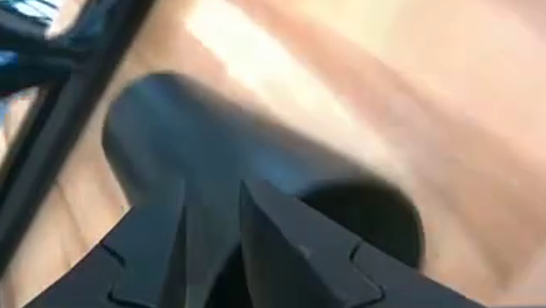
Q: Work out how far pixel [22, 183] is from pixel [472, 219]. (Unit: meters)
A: 0.351 m
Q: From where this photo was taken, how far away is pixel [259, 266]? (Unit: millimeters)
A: 96 mm
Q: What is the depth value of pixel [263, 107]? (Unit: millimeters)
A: 256 mm
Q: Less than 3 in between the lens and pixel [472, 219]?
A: No
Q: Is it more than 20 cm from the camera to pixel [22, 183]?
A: Yes
